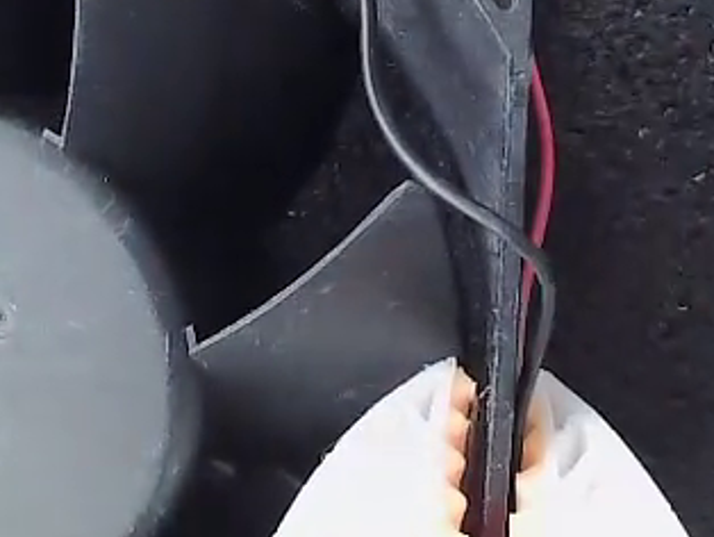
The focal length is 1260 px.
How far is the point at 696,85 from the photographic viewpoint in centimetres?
12.2

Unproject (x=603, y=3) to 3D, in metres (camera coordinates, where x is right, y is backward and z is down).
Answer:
(0.024, -0.122, -0.026)

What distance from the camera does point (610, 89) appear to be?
0.402 ft

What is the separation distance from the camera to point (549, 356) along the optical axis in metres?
0.126

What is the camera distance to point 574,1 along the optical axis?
12.2 centimetres

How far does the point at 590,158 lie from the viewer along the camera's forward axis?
0.124m

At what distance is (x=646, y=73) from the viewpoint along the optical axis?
12.2cm

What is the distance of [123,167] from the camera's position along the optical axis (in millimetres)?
103

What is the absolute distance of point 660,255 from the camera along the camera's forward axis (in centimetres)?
12.4

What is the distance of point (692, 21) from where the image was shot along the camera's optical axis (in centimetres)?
12.1

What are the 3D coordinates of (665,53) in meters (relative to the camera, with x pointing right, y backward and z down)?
(0.031, -0.122, -0.021)
